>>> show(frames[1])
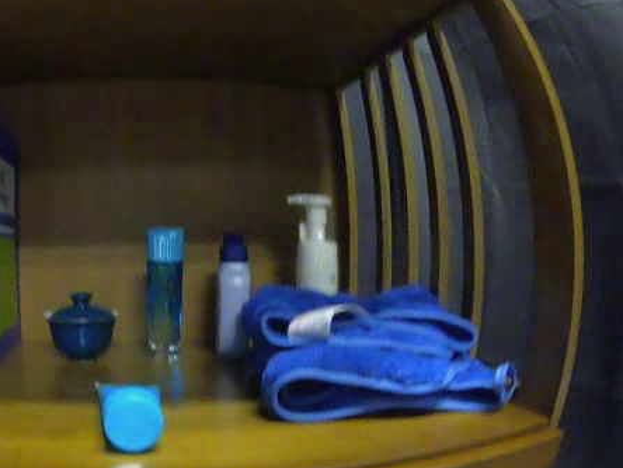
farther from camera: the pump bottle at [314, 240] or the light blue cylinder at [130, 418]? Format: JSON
{"result": "pump bottle"}
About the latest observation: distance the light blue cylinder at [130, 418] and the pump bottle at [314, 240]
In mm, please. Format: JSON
{"result_mm": 307}
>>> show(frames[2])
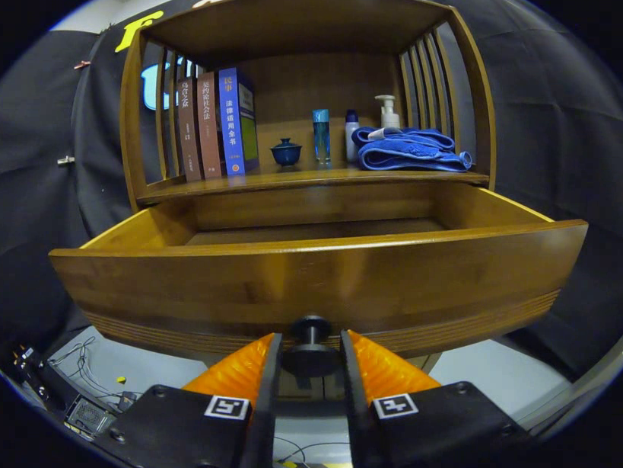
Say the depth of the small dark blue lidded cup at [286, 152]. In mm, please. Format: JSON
{"result_mm": 541}
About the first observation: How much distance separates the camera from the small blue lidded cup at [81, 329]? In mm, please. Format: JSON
{"result_mm": 394}
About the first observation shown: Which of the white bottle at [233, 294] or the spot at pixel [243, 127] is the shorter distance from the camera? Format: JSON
{"result": "white bottle at [233, 294]"}
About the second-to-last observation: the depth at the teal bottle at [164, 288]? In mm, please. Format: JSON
{"result_mm": 449}
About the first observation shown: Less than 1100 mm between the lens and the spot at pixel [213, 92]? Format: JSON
{"result": true}
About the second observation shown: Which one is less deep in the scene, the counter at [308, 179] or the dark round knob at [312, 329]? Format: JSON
{"result": "dark round knob"}
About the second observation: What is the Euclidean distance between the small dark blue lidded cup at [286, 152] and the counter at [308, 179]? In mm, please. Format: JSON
{"result_mm": 265}
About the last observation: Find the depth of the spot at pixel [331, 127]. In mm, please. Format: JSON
{"result_mm": 599}
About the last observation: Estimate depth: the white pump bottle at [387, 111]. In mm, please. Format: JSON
{"result_mm": 489}
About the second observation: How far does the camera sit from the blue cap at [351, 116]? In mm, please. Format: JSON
{"result_mm": 539}
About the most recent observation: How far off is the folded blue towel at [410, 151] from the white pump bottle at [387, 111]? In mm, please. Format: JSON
{"result_mm": 237}
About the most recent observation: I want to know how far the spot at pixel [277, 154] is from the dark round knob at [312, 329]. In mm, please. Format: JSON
{"result_mm": 500}
